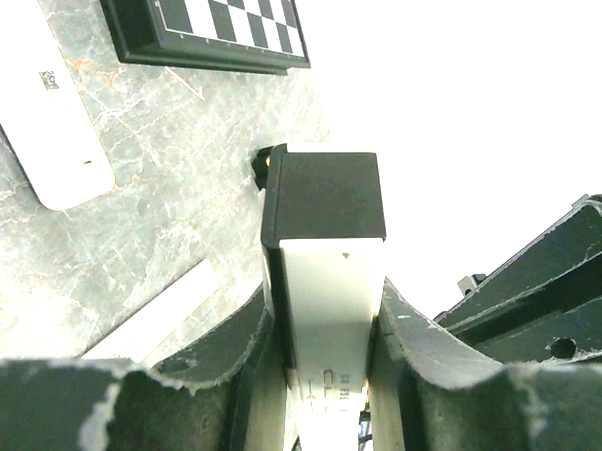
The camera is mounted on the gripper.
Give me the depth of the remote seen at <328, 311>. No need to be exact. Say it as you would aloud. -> ten centimetres
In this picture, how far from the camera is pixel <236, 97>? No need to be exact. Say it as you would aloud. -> forty-nine centimetres
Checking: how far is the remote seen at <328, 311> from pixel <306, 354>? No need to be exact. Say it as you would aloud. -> two centimetres
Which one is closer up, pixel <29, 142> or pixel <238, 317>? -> pixel <238, 317>
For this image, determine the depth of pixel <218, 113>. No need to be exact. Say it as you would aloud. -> forty-five centimetres
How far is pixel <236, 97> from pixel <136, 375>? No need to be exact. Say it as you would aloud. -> forty-eight centimetres
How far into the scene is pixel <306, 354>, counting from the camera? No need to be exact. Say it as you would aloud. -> eleven centimetres
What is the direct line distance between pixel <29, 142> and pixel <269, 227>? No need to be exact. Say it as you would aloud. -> twenty-two centimetres
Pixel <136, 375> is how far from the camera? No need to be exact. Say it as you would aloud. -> four centimetres
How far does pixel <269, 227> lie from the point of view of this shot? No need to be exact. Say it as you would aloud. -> nine centimetres
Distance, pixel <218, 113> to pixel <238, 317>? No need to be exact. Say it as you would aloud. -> thirty-eight centimetres
